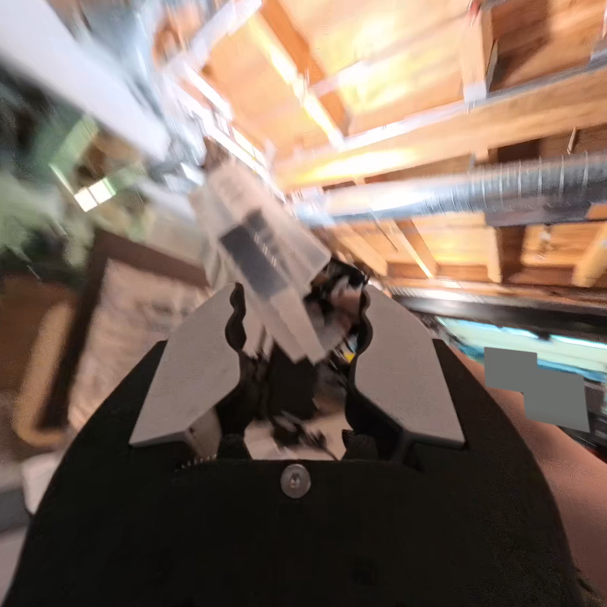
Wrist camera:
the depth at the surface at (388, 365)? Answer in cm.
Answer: around 8.0 centimetres
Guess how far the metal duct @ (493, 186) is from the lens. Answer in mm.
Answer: around 2138 millimetres
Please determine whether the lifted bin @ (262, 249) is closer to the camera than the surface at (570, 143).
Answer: yes
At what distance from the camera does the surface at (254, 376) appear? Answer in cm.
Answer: around 190.1 centimetres
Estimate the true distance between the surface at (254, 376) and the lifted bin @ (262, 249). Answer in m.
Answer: around 1.741 metres
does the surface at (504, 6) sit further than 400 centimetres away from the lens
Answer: no
